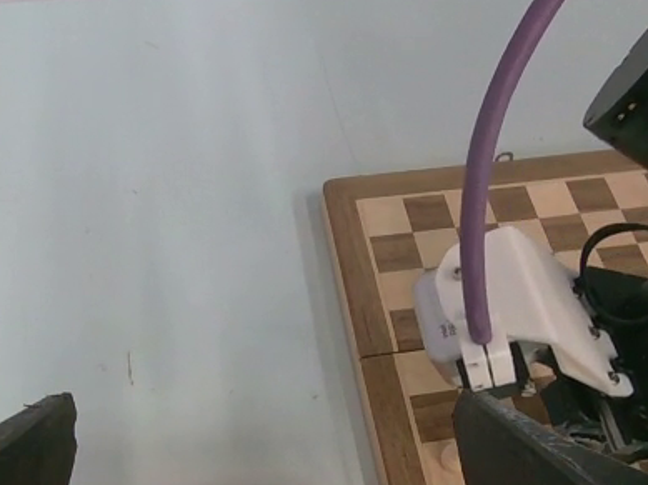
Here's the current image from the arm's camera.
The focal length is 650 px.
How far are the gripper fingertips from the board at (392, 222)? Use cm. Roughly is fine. Approx. 33 centimetres
